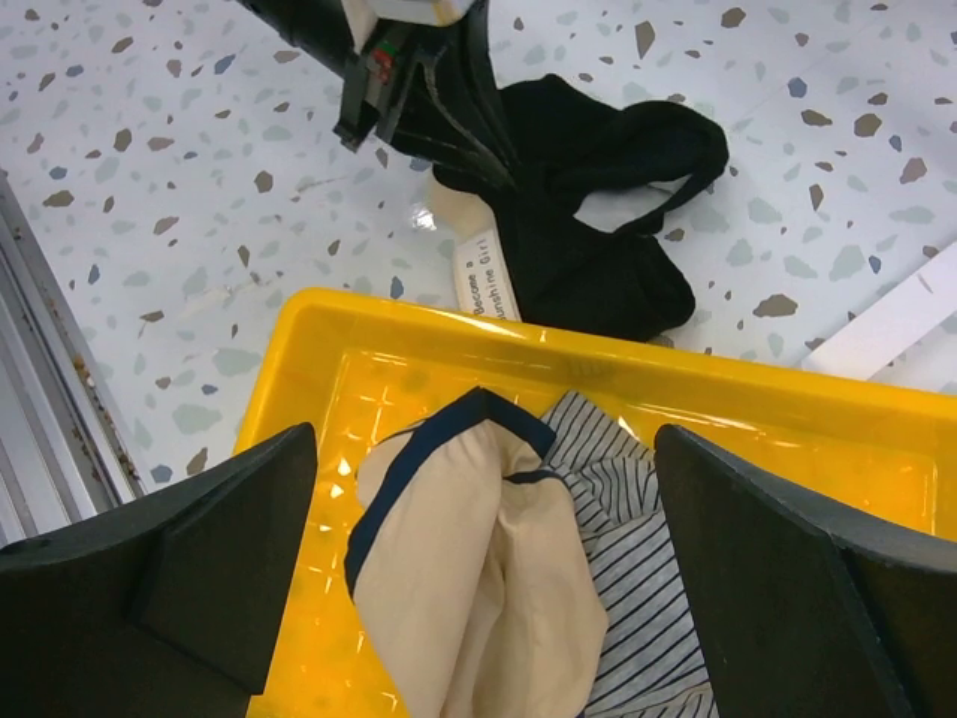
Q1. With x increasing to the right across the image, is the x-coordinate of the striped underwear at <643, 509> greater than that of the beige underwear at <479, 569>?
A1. Yes

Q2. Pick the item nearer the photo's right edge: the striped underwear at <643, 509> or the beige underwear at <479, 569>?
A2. The striped underwear

